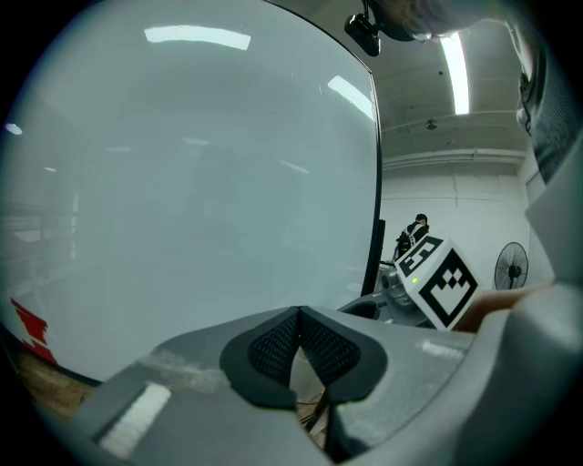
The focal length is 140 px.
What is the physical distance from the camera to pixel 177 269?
4.48 inches

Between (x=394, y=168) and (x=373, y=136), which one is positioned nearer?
(x=373, y=136)

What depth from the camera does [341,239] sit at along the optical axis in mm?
229

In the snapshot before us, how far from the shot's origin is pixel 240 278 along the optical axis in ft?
0.492

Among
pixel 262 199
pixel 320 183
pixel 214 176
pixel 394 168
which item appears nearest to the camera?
pixel 214 176

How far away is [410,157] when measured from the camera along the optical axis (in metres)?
2.029

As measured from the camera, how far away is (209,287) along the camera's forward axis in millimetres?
132

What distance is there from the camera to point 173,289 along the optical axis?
112mm

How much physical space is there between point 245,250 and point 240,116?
161mm

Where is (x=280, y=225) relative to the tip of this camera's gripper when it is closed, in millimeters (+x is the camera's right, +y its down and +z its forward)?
(-24, -64, 59)

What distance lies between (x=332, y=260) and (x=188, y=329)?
228 mm

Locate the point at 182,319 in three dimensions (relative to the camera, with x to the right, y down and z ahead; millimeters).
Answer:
(-125, 97, 116)

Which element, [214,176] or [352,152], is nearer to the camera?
[214,176]

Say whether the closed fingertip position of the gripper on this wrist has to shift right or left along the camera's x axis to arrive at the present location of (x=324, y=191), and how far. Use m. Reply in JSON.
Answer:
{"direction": "right", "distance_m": 0.040}

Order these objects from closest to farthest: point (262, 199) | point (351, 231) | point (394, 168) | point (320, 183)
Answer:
point (262, 199), point (320, 183), point (351, 231), point (394, 168)

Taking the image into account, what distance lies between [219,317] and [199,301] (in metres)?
0.031

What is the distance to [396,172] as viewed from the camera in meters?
2.347

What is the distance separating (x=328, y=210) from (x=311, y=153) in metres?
0.090

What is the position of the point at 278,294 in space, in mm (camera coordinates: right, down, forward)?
(-20, 83, 177)

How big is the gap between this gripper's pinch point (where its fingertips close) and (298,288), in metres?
0.088

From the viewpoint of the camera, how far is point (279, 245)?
171 millimetres

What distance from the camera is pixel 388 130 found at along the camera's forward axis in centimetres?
197.6

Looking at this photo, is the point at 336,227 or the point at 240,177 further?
the point at 336,227

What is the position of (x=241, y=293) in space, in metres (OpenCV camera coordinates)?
(-0.061, 0.072, 0.151)

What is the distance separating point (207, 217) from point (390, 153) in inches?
136.95

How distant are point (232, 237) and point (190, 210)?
2.02 inches

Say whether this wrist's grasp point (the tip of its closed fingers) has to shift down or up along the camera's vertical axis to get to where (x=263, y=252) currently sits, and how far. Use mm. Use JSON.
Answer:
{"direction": "up", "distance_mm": 31}
